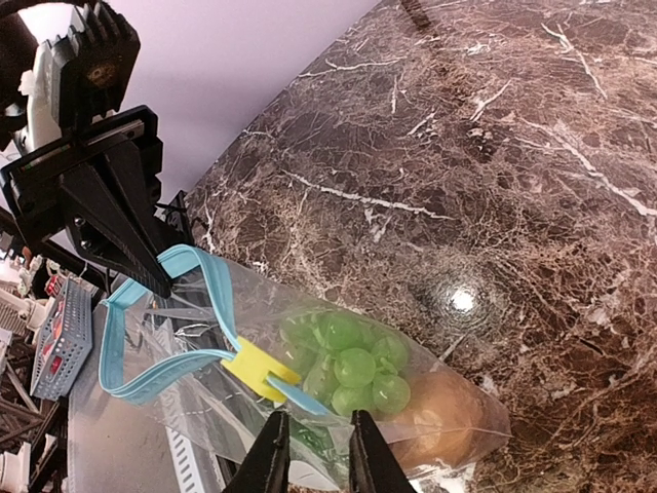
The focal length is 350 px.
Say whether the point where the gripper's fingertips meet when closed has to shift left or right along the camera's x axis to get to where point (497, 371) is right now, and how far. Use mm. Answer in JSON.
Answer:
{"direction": "right", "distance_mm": 109}

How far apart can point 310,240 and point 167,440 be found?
278 millimetres

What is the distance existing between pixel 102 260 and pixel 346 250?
0.211 metres

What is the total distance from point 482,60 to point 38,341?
110.5 cm

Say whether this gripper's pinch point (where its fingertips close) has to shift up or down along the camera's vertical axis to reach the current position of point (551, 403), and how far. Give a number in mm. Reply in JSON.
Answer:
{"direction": "down", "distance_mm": 37}

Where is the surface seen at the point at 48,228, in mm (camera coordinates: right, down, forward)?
(-154, -11, 160)

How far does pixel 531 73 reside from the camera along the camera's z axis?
285mm

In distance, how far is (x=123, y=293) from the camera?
7.59 inches

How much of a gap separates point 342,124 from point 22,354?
411.4 centimetres

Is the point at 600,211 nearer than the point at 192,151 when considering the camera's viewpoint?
Yes

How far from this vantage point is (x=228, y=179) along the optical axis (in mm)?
588

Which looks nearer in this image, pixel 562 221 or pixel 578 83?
pixel 562 221

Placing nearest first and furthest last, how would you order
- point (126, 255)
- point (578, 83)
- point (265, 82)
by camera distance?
point (126, 255) < point (578, 83) < point (265, 82)

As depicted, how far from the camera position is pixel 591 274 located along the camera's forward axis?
0.175m

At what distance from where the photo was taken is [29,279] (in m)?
0.956

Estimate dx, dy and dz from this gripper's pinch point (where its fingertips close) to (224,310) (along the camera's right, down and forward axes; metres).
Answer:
(-0.036, -0.028, 0.035)

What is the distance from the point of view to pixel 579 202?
0.659 ft

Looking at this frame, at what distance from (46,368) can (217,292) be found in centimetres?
73.0

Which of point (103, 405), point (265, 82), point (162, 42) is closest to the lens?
point (103, 405)

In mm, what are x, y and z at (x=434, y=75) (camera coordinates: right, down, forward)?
(142, -211, 382)

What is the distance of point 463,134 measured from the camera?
1.001ft

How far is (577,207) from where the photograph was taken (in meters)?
0.201

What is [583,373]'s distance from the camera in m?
0.152

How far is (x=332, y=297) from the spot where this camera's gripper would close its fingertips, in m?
0.212

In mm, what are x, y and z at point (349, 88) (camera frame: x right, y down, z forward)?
(46, -240, 496)

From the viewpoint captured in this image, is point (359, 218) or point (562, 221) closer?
point (562, 221)

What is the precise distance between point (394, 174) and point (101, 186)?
0.264m
